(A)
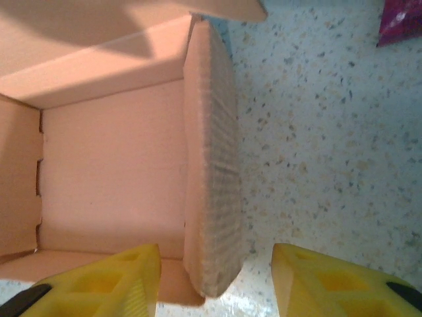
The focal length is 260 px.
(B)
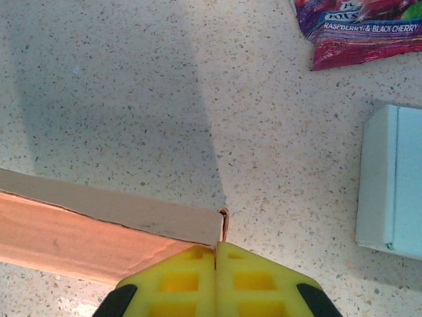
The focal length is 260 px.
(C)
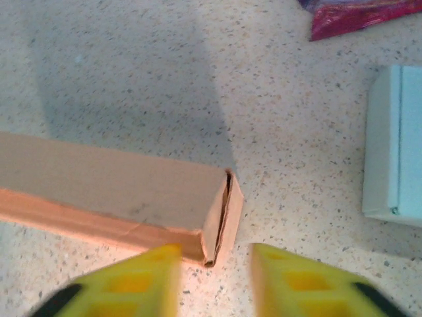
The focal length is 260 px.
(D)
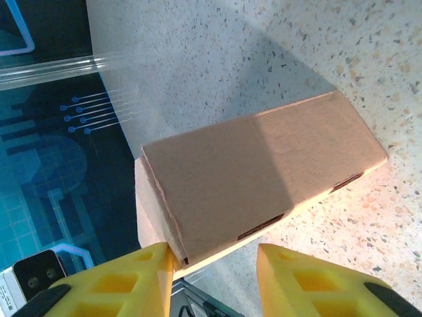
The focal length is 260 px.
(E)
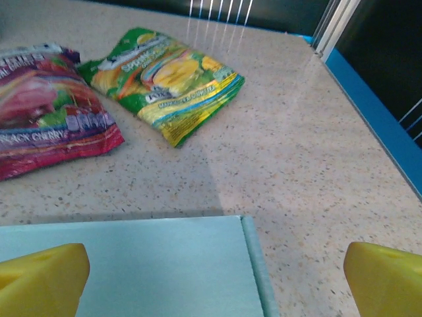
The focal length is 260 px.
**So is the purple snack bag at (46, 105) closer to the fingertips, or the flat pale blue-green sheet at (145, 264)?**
flat pale blue-green sheet

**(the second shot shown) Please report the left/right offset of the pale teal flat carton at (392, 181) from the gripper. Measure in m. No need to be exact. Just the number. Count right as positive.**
0.12

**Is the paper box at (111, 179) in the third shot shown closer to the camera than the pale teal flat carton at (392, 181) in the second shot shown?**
yep

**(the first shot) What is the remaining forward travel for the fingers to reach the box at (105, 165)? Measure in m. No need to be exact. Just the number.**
0.07

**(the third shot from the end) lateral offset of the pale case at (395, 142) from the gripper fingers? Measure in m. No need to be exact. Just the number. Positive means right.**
0.11

